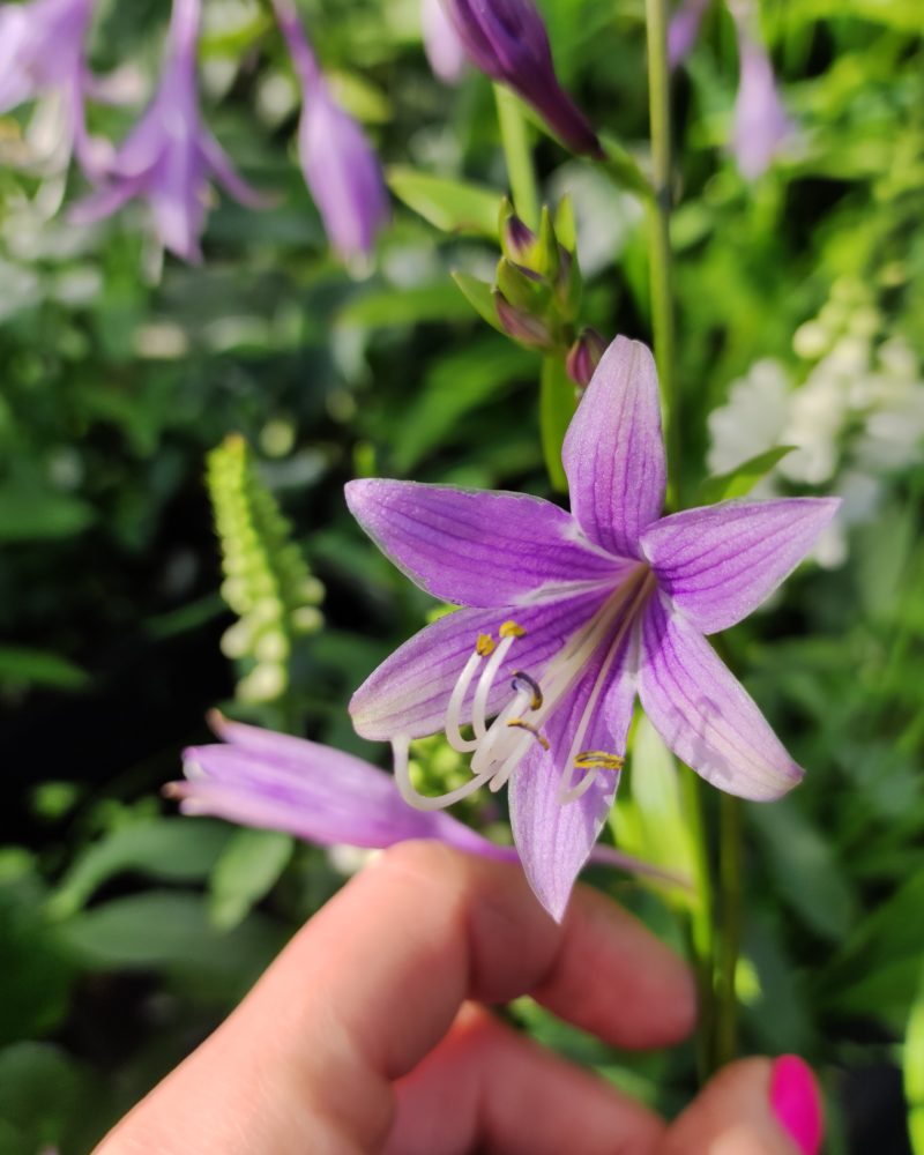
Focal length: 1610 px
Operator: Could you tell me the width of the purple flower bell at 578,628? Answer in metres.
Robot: Around 0.057 m across.
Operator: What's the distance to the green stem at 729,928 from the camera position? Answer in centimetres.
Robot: 23.1 cm.
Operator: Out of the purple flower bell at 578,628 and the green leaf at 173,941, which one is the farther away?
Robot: The green leaf is further away.
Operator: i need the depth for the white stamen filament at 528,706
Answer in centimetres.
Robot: Roughly 19.5 cm.
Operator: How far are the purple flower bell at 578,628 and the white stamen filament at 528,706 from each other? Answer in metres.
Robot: I get 0.016 m.
